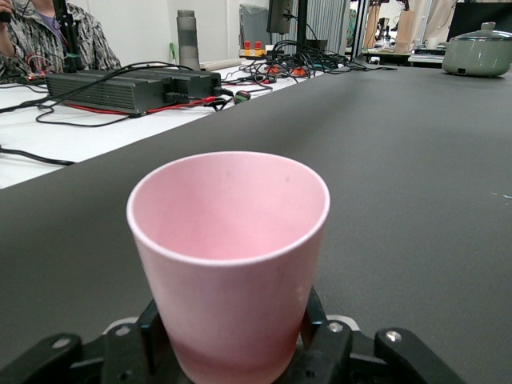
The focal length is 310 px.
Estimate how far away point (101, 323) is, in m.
0.159
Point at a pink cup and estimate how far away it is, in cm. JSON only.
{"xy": [226, 224], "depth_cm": 14.9}
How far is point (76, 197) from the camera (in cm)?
28.4
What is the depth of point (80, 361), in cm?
10.4
